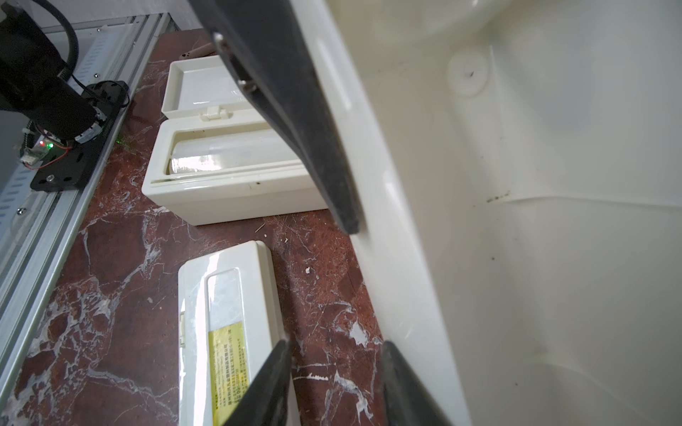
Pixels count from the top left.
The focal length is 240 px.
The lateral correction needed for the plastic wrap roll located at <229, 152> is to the left.
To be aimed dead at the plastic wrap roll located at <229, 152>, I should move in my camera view up.
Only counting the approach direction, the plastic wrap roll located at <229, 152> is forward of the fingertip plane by 17.8 cm.
